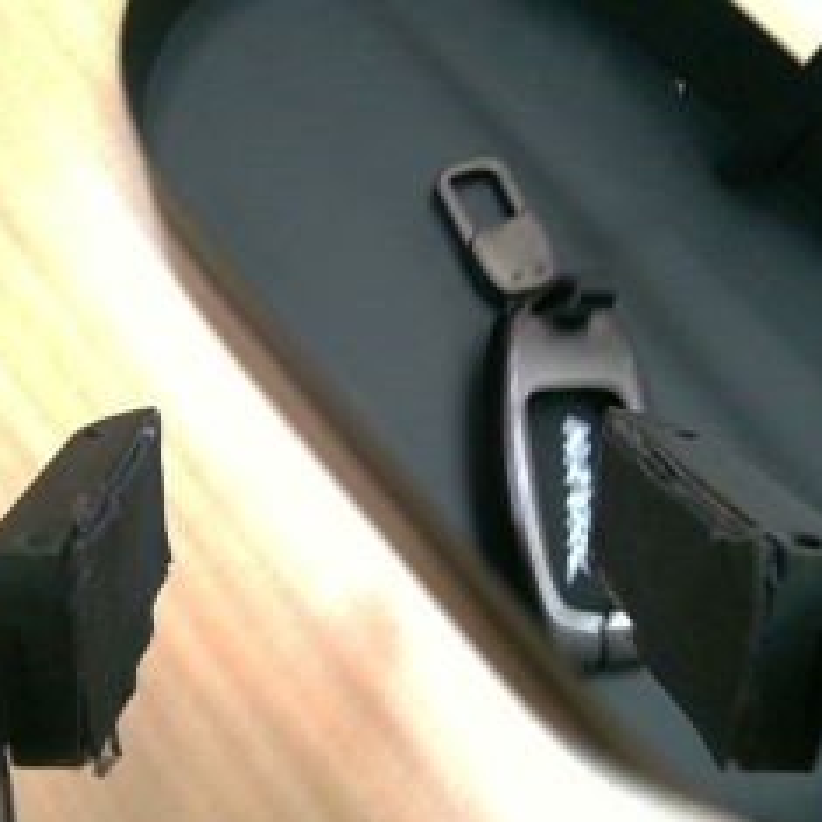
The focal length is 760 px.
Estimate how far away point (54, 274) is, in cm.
20.6
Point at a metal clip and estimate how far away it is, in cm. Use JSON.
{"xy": [508, 243], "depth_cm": 20.9}
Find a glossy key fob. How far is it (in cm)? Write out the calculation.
Position in the image: (564, 365)
Endpoints: (555, 285), (603, 667)
Span in the image = sqrt((603 - 555)^2 + (667 - 285)^2) = 385 px
Physical span ≈ 8.9 cm
Distance = focal length * physical span / span in the image = 760 * 8.9 / 385 = 17.6 cm
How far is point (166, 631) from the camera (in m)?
0.18
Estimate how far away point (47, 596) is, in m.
0.07
